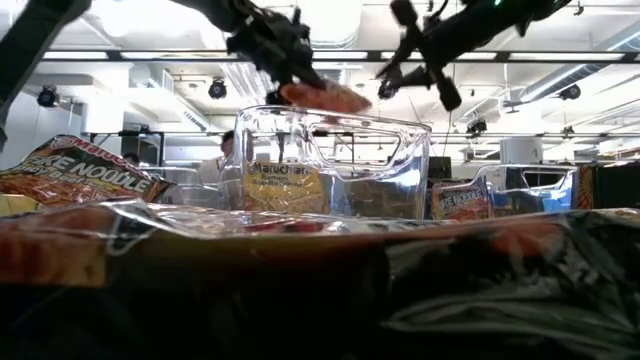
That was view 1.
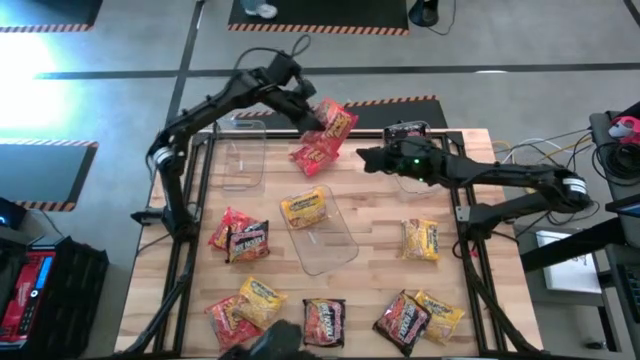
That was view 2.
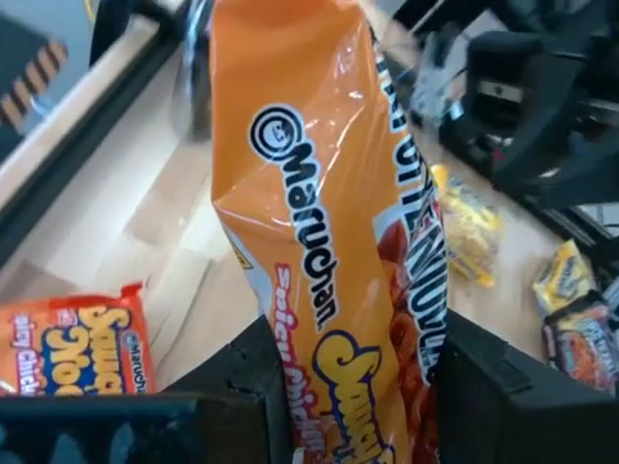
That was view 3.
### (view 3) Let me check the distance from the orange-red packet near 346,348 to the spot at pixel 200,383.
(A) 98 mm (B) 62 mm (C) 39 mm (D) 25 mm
(D) 25 mm

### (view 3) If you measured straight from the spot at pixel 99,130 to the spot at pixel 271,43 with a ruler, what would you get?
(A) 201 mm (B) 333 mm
(B) 333 mm

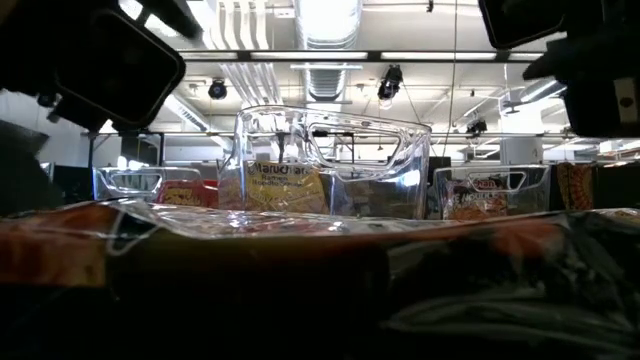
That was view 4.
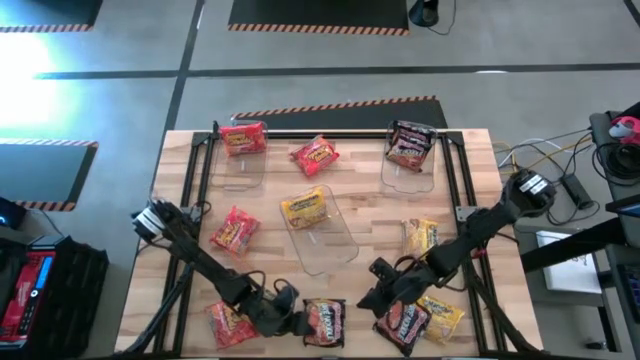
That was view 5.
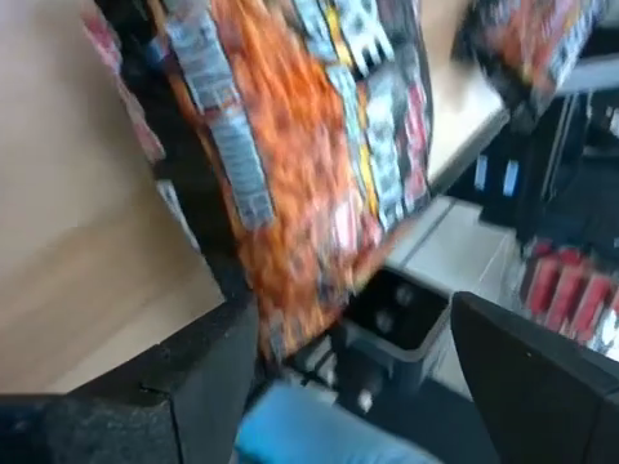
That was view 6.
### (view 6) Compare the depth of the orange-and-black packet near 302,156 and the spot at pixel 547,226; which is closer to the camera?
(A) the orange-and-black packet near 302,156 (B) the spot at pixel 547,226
(A) the orange-and-black packet near 302,156

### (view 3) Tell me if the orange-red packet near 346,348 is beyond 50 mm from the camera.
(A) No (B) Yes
(B) Yes

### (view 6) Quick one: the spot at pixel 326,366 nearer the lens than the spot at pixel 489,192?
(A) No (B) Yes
(B) Yes

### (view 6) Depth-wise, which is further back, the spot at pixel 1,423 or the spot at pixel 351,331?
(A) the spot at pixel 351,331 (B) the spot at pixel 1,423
(A) the spot at pixel 351,331

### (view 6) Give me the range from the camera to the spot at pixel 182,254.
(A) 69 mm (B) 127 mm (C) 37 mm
(B) 127 mm

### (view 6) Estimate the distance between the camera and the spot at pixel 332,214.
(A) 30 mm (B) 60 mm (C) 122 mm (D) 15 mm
(C) 122 mm

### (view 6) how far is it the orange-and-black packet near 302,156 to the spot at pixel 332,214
24 mm.

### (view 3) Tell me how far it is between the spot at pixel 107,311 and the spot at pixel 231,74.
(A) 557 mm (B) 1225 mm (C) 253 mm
(C) 253 mm

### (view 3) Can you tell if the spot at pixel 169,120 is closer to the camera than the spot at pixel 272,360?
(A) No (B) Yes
(A) No

